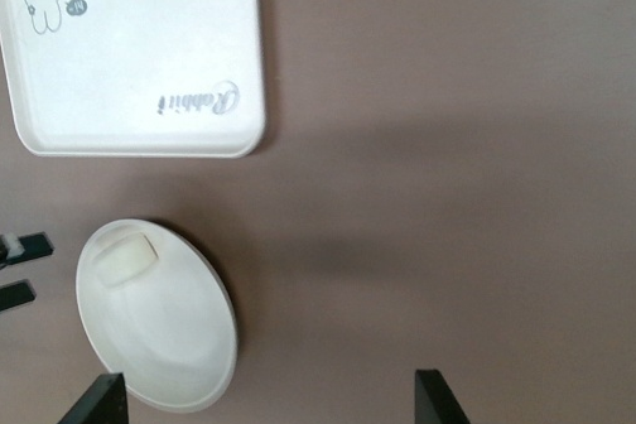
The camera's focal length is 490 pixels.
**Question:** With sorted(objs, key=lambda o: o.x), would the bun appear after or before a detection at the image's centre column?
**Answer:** before

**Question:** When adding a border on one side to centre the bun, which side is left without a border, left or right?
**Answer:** right

